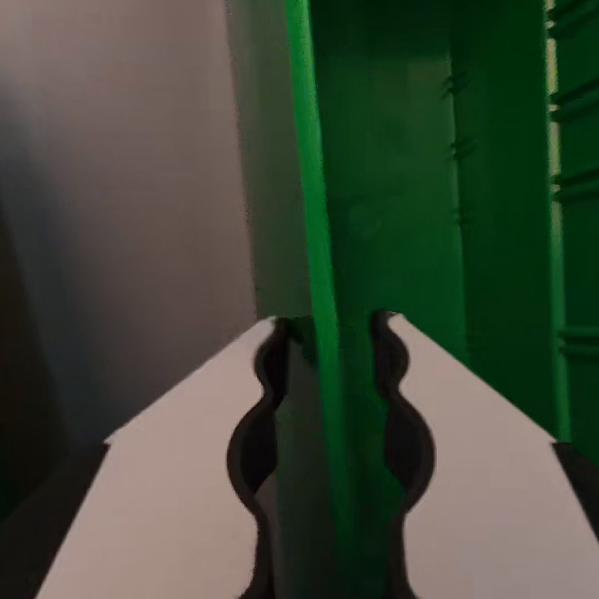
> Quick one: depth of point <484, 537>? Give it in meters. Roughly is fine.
0.07 m
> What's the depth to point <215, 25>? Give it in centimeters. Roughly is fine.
22 cm
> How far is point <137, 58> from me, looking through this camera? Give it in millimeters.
209 mm
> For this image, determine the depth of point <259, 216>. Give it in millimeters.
182 mm
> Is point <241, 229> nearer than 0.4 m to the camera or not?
yes
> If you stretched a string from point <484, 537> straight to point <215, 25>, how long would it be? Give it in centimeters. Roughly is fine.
19 cm
